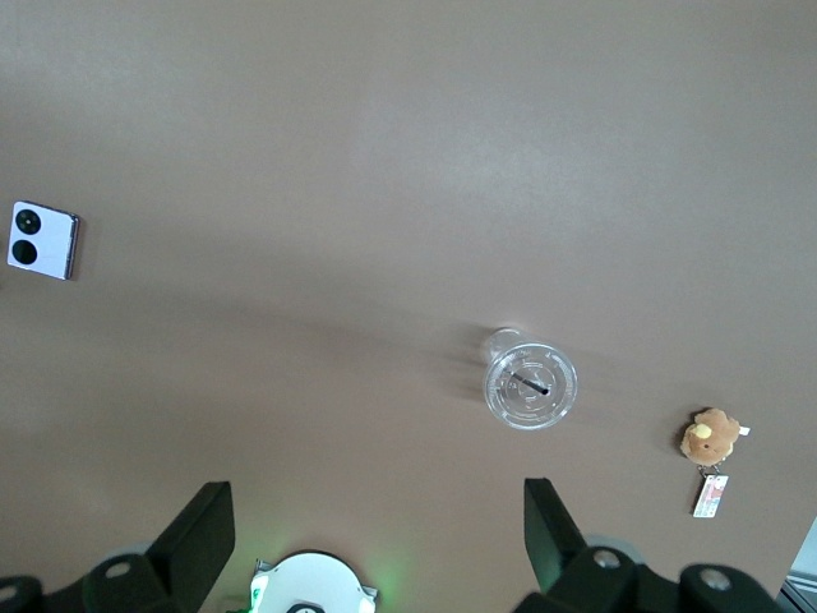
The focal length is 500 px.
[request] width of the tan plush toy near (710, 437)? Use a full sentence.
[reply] The width across the tan plush toy near (710, 437) works out to 60 millimetres.
